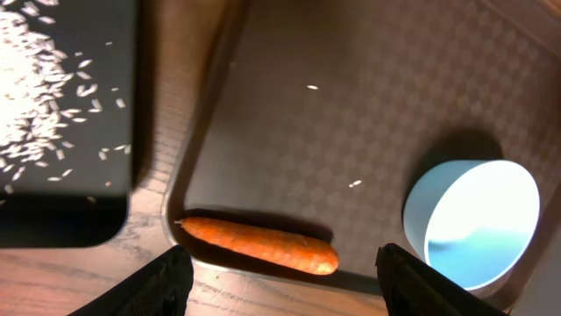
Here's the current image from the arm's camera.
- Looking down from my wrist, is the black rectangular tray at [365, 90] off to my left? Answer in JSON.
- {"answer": false}
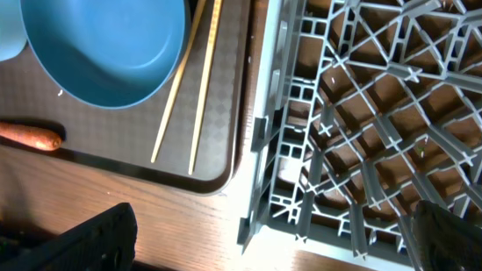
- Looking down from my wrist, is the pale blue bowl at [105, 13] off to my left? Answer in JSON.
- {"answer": true}
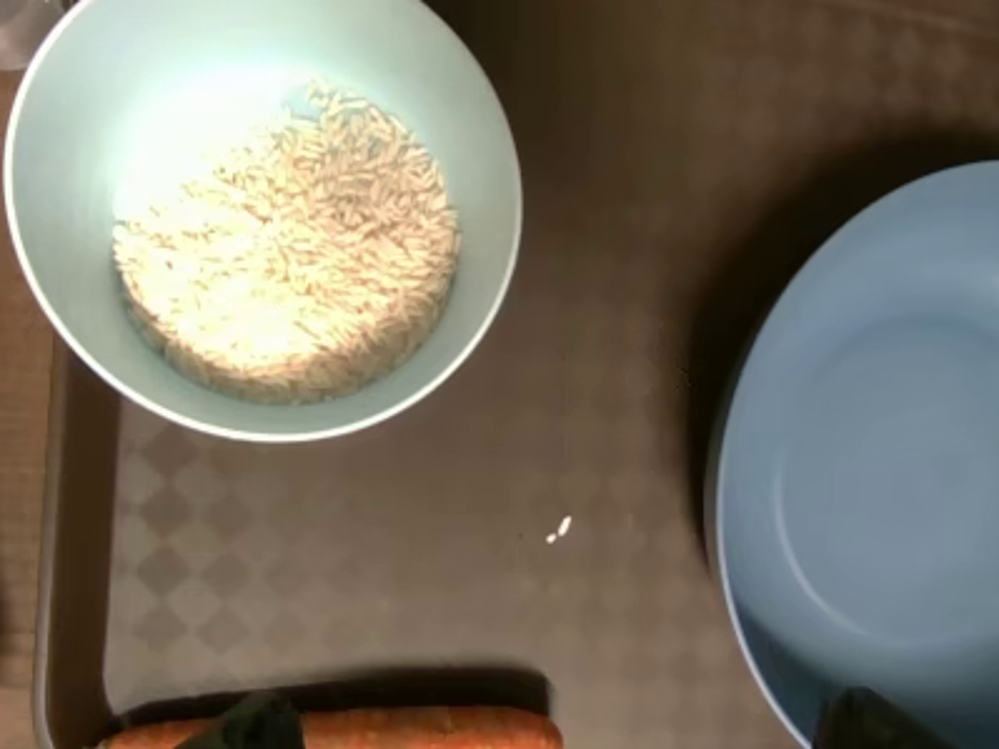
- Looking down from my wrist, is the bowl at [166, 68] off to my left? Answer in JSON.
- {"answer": true}
